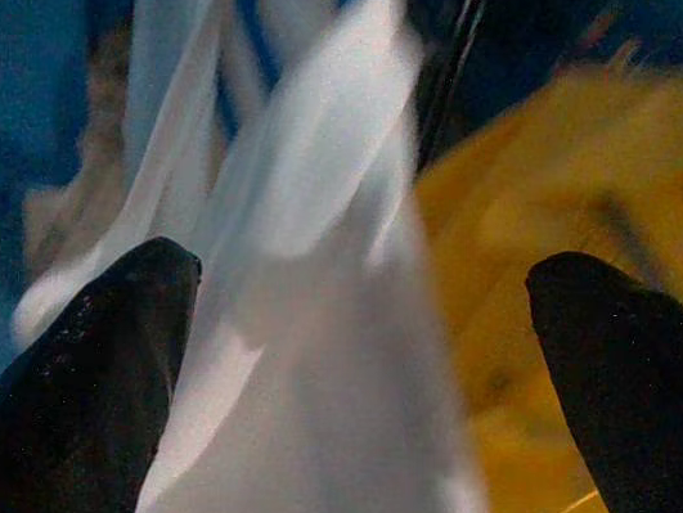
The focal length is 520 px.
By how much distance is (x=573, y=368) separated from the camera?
0.091 meters

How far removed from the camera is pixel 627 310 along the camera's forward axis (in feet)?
0.254

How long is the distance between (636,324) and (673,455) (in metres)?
0.017

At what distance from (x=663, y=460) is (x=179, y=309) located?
2.98 inches

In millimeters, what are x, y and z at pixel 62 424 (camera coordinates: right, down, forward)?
(-32, 20, 59)

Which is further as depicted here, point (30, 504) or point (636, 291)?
point (636, 291)

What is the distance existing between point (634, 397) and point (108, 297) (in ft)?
0.248

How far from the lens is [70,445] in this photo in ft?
0.197

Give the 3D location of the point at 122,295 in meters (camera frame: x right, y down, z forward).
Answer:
(-0.032, 0.006, 0.075)

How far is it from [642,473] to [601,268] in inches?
1.29

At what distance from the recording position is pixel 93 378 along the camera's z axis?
0.064m

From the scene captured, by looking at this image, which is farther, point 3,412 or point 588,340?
point 588,340

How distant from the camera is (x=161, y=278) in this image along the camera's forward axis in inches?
3.32

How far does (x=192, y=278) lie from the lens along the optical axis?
98 millimetres

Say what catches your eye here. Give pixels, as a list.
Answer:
- white garment [333, 340]

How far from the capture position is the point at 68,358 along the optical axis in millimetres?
64

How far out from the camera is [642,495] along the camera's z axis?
73 millimetres
